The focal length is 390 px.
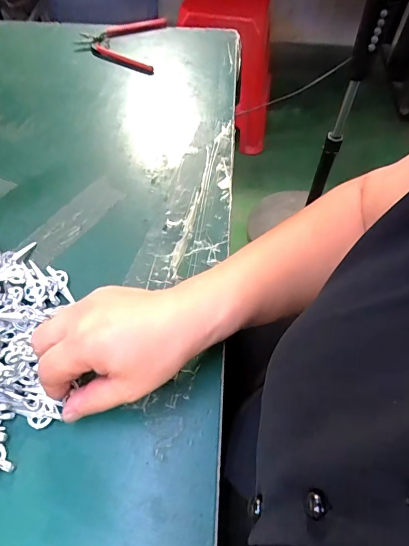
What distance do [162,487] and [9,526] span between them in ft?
0.333

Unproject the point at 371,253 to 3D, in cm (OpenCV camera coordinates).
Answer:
(9.4, -1.1, 21.6)

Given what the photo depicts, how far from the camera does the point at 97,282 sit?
35.5 cm

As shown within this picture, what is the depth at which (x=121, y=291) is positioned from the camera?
0.913 feet

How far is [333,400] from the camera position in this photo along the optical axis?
0.178 meters

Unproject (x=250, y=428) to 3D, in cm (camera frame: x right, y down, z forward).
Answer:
(3.6, 12.2, 30.2)

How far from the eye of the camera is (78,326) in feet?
0.793

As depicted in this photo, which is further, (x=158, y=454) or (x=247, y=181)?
(x=247, y=181)

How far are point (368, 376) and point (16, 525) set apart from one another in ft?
0.799

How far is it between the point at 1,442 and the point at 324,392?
231 mm

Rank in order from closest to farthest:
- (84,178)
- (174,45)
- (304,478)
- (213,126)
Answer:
(304,478), (84,178), (213,126), (174,45)

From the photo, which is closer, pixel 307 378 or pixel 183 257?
pixel 307 378

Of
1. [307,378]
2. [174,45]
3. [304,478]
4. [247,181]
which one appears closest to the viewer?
[304,478]

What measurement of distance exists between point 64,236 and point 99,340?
183 mm

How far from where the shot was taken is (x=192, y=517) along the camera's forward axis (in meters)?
0.253

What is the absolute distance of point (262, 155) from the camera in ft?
4.980

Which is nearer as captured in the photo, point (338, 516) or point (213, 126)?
point (338, 516)

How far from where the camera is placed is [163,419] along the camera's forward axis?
0.947 ft

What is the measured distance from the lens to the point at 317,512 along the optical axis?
154mm

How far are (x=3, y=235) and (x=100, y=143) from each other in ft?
0.543

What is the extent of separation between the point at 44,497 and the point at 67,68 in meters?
0.541

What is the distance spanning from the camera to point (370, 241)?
22.2 cm

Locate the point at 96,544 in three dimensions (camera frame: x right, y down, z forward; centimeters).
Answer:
(-6.9, 17.3, 24.6)
